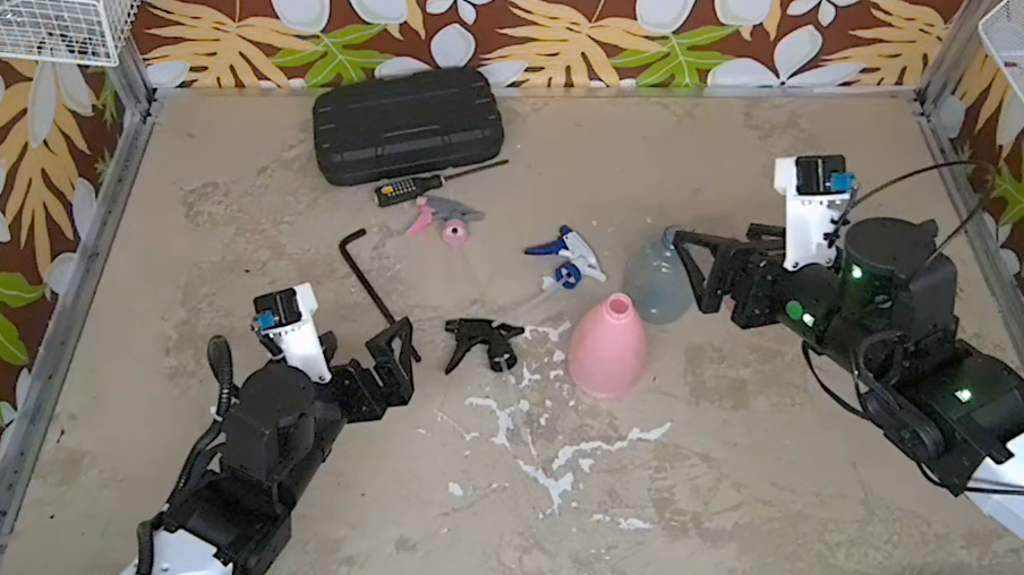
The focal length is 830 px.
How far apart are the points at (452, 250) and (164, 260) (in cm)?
36.7
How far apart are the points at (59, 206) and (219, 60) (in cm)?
30.8
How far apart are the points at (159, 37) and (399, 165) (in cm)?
41.2
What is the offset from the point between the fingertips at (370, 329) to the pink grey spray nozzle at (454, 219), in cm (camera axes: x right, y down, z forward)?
7.5, -10.1, 22.4
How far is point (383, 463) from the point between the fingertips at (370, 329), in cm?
17.0
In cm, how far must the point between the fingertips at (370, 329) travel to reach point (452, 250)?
22.5
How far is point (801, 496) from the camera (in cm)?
86.5
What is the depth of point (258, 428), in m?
0.62
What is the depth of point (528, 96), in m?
1.24
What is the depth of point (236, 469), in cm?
64.2
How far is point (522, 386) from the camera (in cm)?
94.2
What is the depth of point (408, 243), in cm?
105.8
